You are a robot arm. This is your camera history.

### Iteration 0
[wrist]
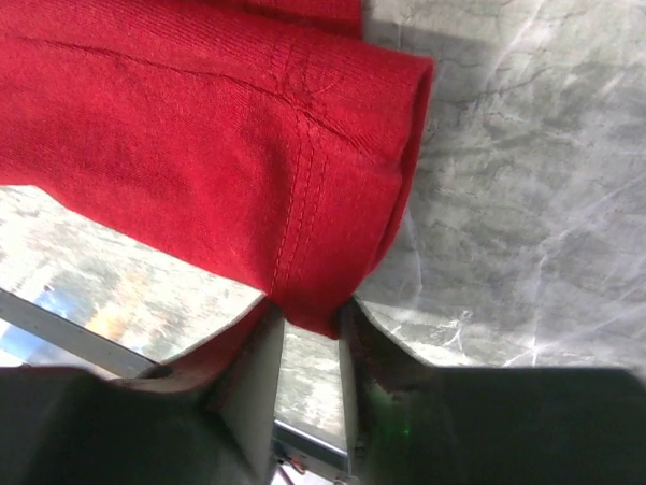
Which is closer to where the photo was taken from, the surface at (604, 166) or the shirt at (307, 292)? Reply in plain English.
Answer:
Of the surface at (604, 166) and the shirt at (307, 292), the one in front from the camera's view is the surface at (604, 166).
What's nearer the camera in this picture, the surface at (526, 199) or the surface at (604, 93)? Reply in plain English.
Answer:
Looking at the surface at (526, 199) and the surface at (604, 93), the camera sits closer to the surface at (604, 93).
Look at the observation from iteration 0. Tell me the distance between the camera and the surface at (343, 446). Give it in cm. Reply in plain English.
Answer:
From the lens, the surface at (343, 446) is about 32.2 centimeters away.
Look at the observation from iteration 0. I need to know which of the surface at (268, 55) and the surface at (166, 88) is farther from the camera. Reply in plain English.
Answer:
As for the surface at (268, 55) and the surface at (166, 88), the farther away is the surface at (166, 88).

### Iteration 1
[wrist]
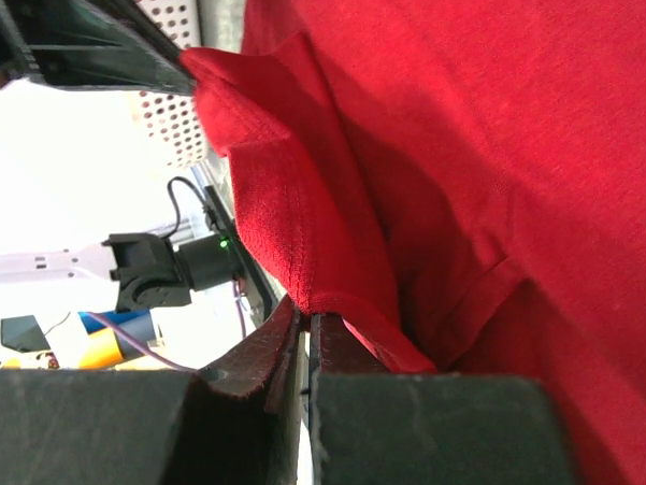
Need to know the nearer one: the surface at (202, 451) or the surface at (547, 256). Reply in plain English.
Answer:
Measured from the camera, the closer of the surface at (202, 451) and the surface at (547, 256) is the surface at (202, 451).
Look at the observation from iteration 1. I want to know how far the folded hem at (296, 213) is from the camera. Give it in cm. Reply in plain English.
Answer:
The depth at the folded hem at (296, 213) is 14.0 centimeters.

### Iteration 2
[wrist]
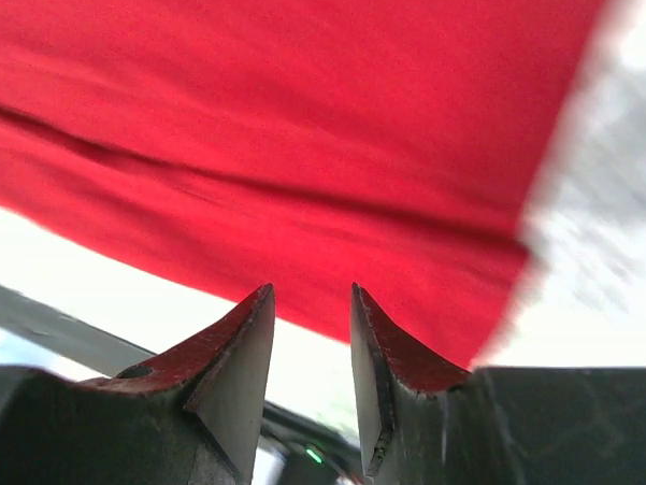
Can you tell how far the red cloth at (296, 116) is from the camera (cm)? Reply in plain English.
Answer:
The red cloth at (296, 116) sits 17.5 centimeters from the camera.
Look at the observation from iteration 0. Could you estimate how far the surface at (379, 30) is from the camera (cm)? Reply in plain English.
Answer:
Along the camera's viewing axis, the surface at (379, 30) is 8.0 centimeters out.

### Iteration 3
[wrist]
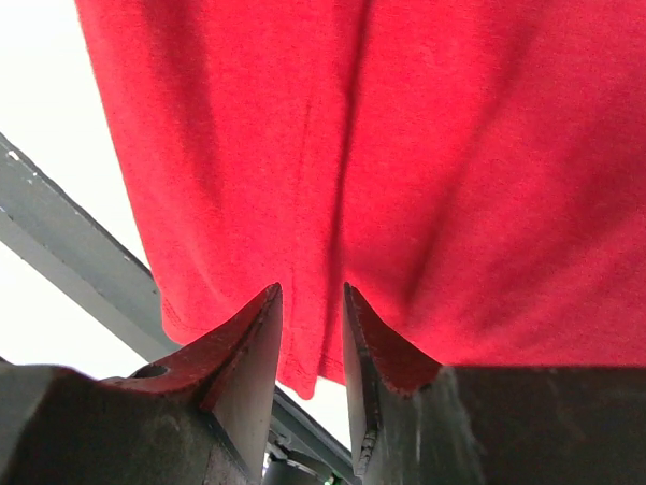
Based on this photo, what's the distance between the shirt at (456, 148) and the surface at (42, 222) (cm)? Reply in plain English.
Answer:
From the shirt at (456, 148) to the surface at (42, 222) it is 25.5 centimeters.
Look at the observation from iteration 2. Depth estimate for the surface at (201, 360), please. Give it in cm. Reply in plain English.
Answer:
The depth at the surface at (201, 360) is 8.3 centimeters.
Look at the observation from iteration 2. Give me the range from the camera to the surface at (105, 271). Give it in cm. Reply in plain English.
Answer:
From where the picture was taken, the surface at (105, 271) is about 34.5 centimeters away.
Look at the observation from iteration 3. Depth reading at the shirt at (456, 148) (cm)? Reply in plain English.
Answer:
By my estimate, the shirt at (456, 148) is 12.0 centimeters from the camera.
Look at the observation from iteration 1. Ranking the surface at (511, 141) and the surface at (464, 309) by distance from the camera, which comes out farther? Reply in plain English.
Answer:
Comparing the surface at (464, 309) and the surface at (511, 141), the more distant object is the surface at (464, 309).
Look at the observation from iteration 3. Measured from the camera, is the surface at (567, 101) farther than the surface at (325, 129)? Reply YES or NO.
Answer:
NO.
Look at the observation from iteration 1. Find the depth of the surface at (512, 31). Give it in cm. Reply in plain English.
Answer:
The image puts the surface at (512, 31) at a depth of 12.2 centimeters.
